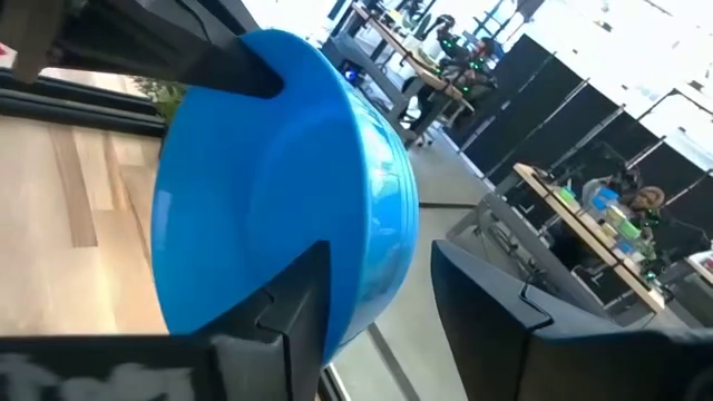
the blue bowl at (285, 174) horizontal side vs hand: Left.
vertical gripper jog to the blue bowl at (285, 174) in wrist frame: 9 mm up.
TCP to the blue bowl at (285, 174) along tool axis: 60 mm.
